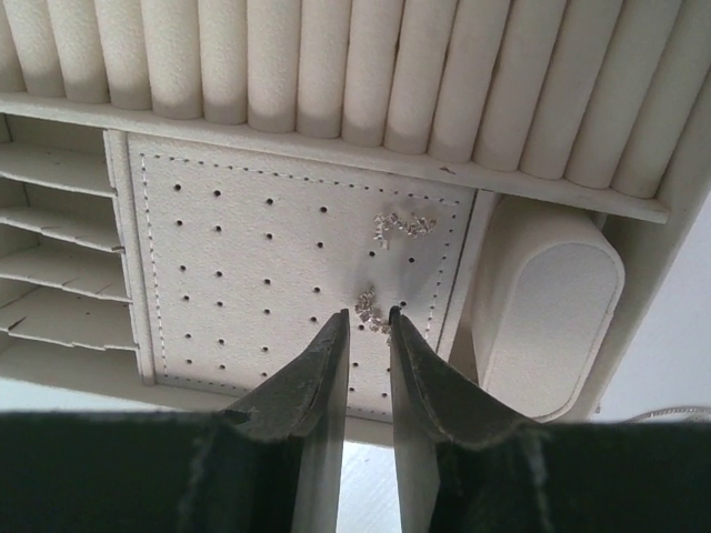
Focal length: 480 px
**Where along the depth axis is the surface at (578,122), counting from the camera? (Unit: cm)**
Approximately 12.7 cm

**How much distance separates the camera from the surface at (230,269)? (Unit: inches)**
Approximately 6.2 in

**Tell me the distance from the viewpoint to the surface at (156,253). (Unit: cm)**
Approximately 15.8 cm

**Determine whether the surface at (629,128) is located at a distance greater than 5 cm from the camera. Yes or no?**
Yes

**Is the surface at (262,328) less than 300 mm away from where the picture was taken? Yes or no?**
Yes

